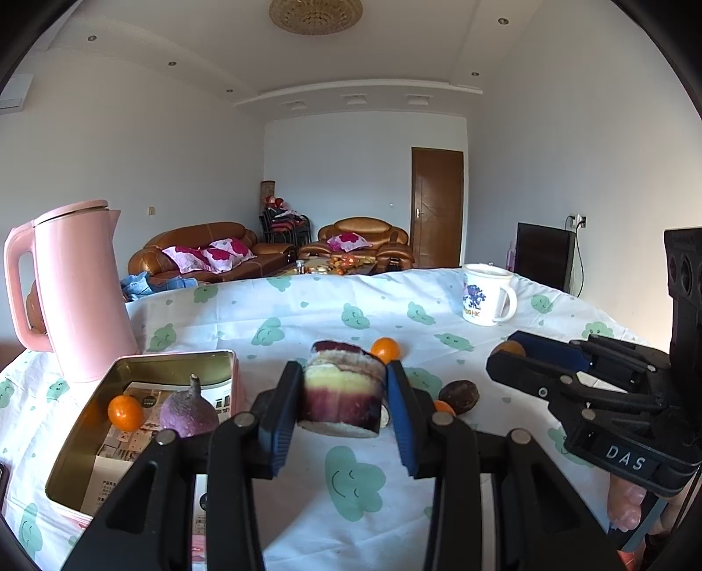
Q1. distance from camera to the surface at (214, 253), in feet? Roughly is fine.
A1. Approx. 8 feet

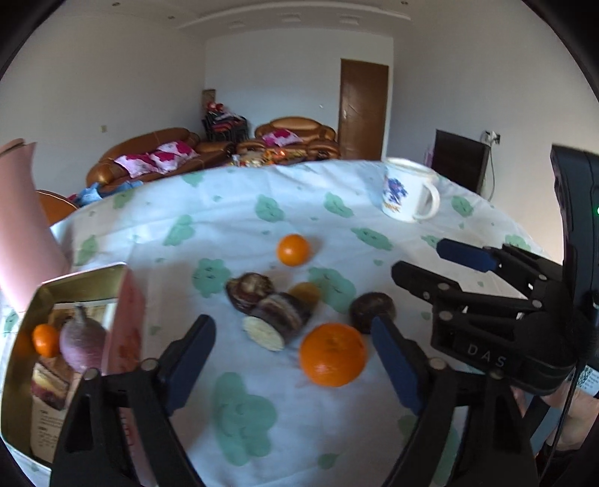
Q2. distance from camera to the surface at (411, 108), in feet? Roughly is fine.
A2. Approx. 8 feet

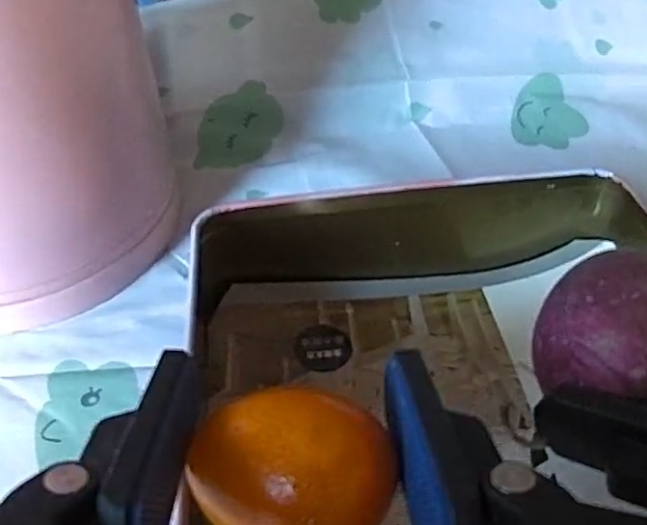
Q3. distance from camera to the surface at (515, 44), in feet? Roughly is fine.
A3. Approx. 1 foot

